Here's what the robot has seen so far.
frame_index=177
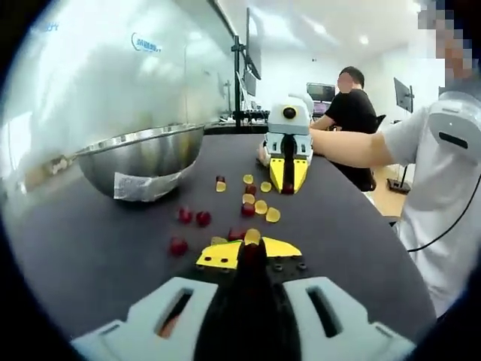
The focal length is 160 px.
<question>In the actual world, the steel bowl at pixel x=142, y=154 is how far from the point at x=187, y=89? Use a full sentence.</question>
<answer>The distance separating the steel bowl at pixel x=142, y=154 and the point at x=187, y=89 is roughly 113.6 cm.</answer>
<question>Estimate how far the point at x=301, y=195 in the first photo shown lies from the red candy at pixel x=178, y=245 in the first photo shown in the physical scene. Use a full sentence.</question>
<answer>A string stretched from the red candy at pixel x=178, y=245 in the first photo shown to the point at x=301, y=195 in the first photo shown would measure 17.1 cm.</answer>
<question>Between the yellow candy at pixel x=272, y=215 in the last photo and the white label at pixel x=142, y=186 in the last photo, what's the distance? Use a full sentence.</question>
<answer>Going straight from the yellow candy at pixel x=272, y=215 in the last photo to the white label at pixel x=142, y=186 in the last photo covers 14.3 cm.</answer>
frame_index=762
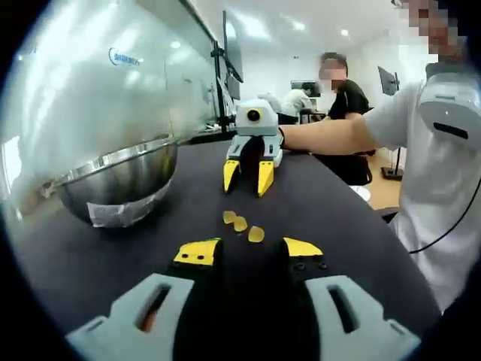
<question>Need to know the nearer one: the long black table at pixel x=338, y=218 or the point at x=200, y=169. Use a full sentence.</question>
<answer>Depth-wise, of the long black table at pixel x=338, y=218 and the point at x=200, y=169, the nearer is the long black table at pixel x=338, y=218.</answer>
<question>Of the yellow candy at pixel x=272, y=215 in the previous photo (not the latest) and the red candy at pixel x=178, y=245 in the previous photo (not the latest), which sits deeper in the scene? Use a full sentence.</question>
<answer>Of the yellow candy at pixel x=272, y=215 in the previous photo (not the latest) and the red candy at pixel x=178, y=245 in the previous photo (not the latest), the more remote from the camera is the yellow candy.</answer>
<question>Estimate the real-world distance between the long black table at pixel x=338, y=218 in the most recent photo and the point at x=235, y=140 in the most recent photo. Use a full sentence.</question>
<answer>Between the long black table at pixel x=338, y=218 in the most recent photo and the point at x=235, y=140 in the most recent photo, the distance is 22.3 cm.</answer>
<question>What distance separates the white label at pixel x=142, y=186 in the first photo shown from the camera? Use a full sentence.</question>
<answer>Along the camera's viewing axis, the white label at pixel x=142, y=186 in the first photo shown is 14.5 cm out.</answer>
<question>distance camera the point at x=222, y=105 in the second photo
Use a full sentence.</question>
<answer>The camera is separated from the point at x=222, y=105 in the second photo by 104.2 cm.</answer>
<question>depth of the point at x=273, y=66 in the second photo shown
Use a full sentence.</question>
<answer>The point at x=273, y=66 in the second photo shown has a depth from the camera of 281.8 cm.</answer>
